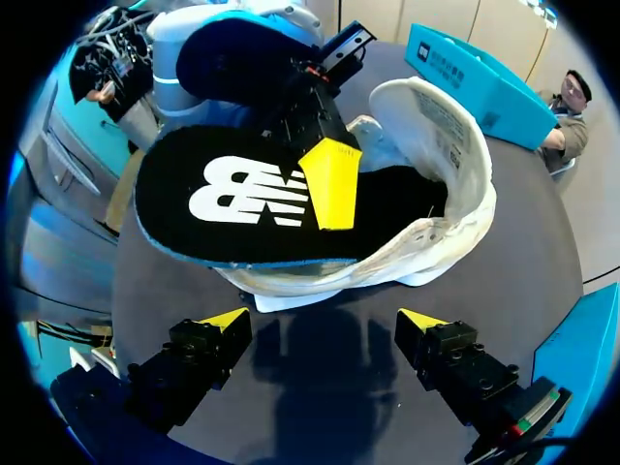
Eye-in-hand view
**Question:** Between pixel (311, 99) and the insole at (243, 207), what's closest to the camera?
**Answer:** The insole at (243, 207).

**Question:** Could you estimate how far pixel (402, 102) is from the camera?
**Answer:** 8.1 centimeters.

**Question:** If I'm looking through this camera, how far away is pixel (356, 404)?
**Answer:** 14.8 centimeters.

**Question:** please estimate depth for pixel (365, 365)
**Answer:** 16.3 centimeters.

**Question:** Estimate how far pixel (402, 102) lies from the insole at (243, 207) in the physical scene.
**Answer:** 9.1 centimeters.

